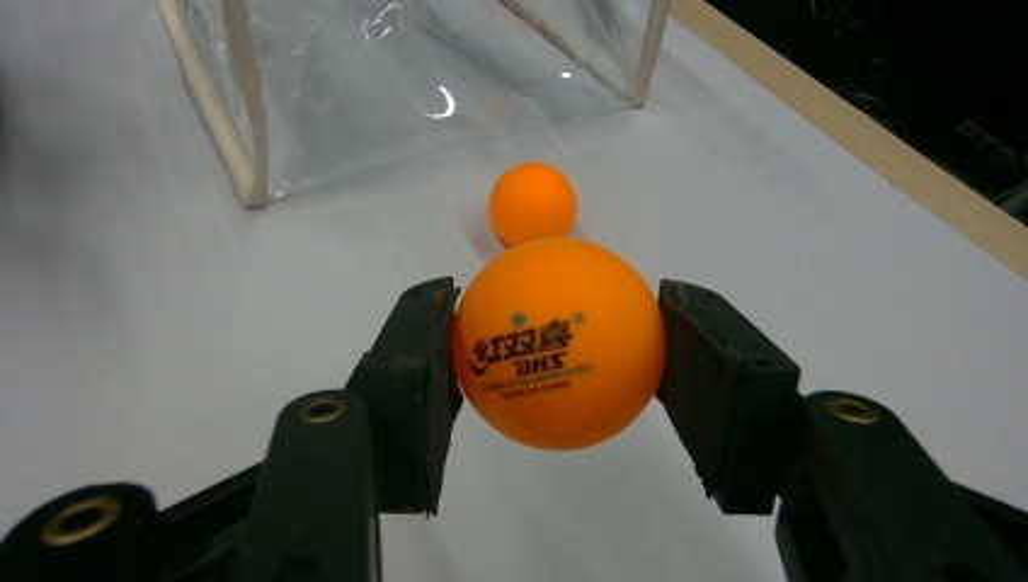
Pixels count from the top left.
To fit around the orange ball at column 558, row 323, the fingers should spread 3.1 cm.
In camera coordinates, the orange ball at column 558, row 323 has a depth of 7.1 cm.
